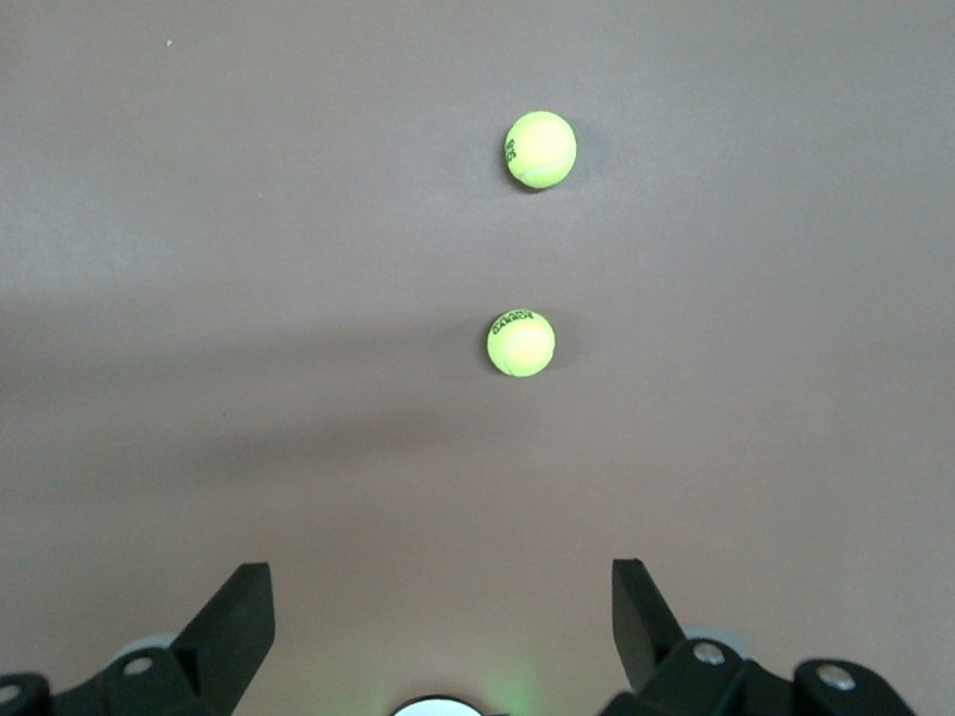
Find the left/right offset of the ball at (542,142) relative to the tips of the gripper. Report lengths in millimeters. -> right 70mm
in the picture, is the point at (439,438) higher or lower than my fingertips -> higher
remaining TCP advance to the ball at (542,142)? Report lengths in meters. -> 0.388m
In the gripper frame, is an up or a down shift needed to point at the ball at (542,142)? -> up
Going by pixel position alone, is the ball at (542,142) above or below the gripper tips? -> above
